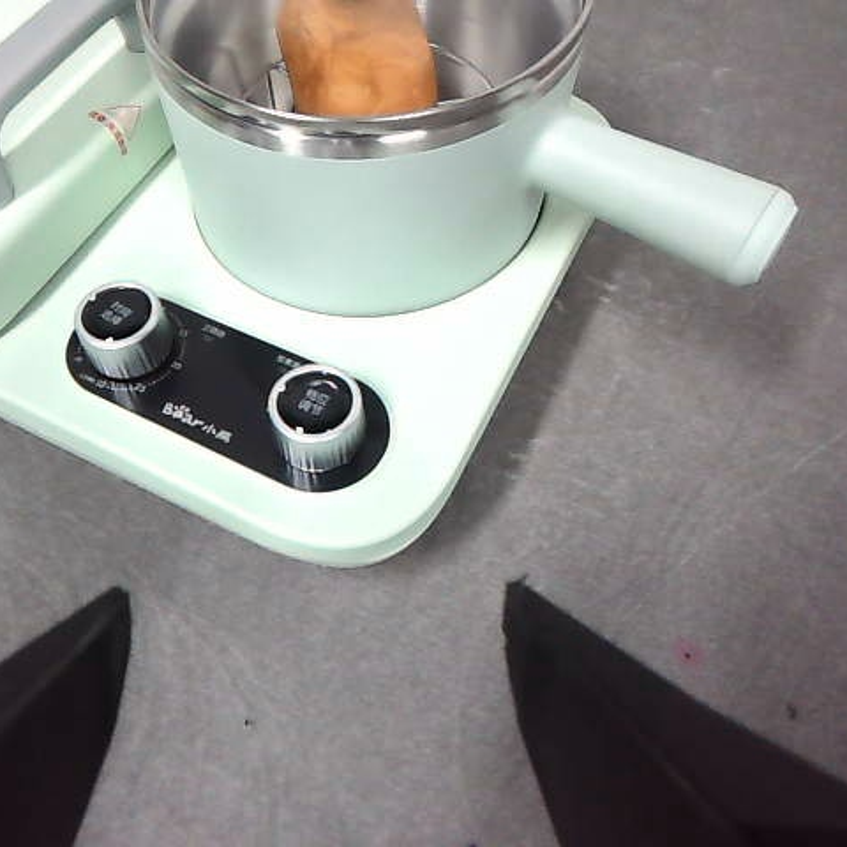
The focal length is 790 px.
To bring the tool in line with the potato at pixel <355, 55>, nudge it right.
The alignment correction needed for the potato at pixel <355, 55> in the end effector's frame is 1.4 centimeters to the right and 9.0 centimeters up.
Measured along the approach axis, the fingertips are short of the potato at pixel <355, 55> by 19.8 centimeters.
